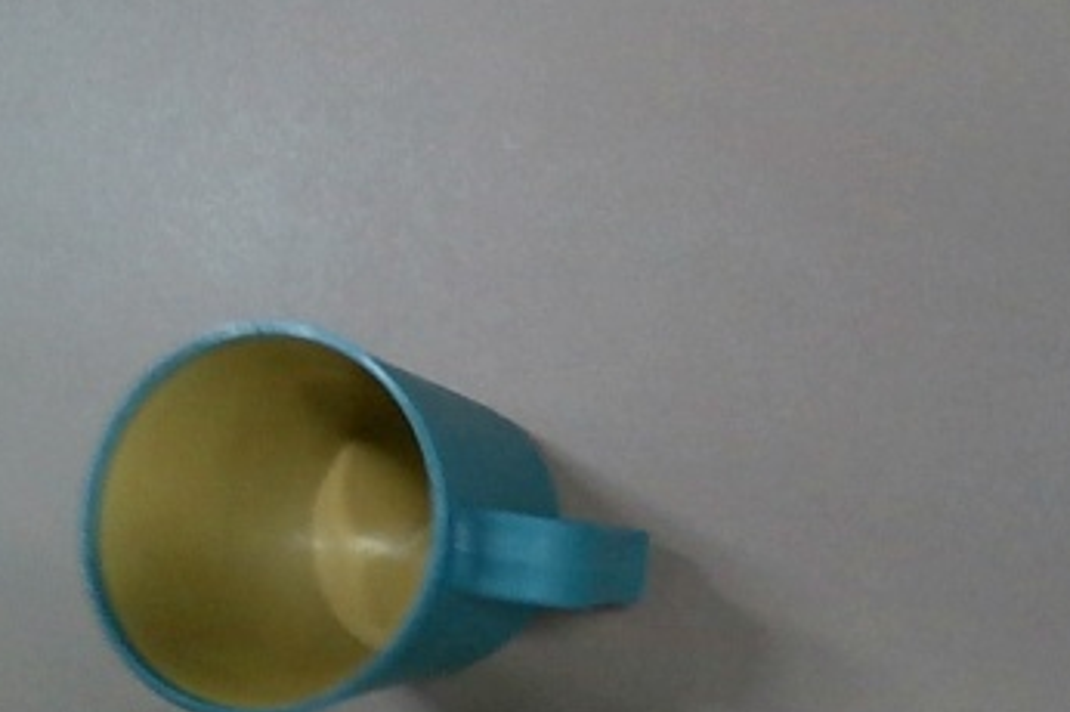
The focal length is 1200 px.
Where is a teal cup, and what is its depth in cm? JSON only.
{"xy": [323, 530], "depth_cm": 32.6}
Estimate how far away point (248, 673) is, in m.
0.262
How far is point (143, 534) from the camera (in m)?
0.262
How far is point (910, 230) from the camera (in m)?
0.321
